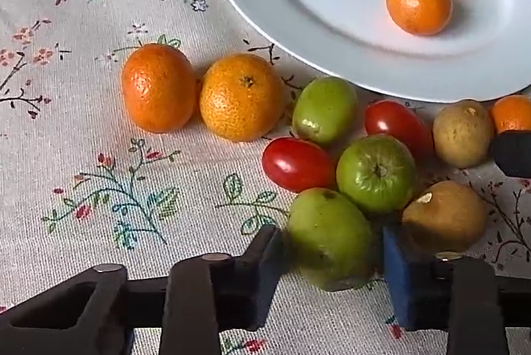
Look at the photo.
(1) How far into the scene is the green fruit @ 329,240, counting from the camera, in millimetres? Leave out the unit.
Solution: 152
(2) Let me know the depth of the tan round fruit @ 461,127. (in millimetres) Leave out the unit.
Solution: 194
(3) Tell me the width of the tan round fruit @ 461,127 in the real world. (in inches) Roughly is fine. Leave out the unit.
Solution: 1
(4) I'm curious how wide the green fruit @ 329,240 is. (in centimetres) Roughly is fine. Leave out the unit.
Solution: 4
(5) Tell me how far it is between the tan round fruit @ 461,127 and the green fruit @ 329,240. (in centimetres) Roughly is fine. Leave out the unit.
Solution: 8
